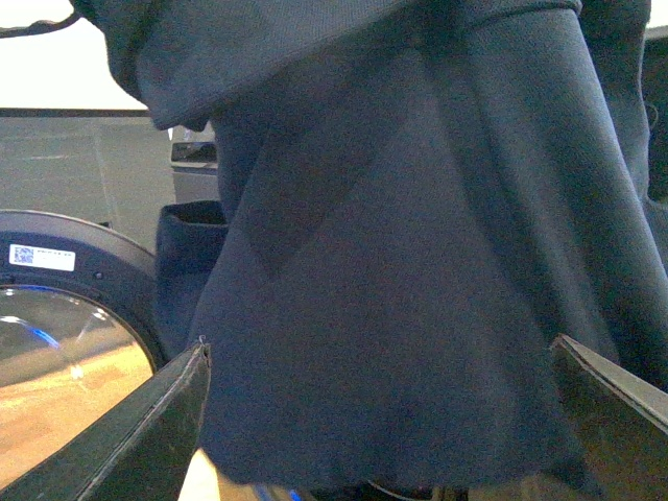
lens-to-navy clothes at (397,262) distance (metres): 0.159
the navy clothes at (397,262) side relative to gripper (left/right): right
